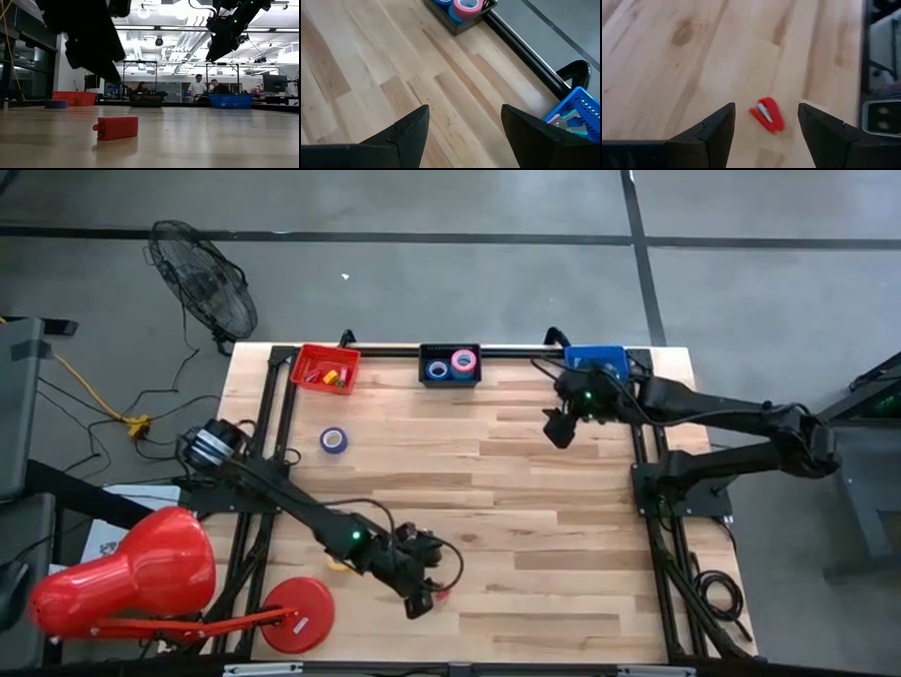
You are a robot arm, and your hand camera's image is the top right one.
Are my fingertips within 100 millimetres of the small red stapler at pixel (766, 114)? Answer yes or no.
yes
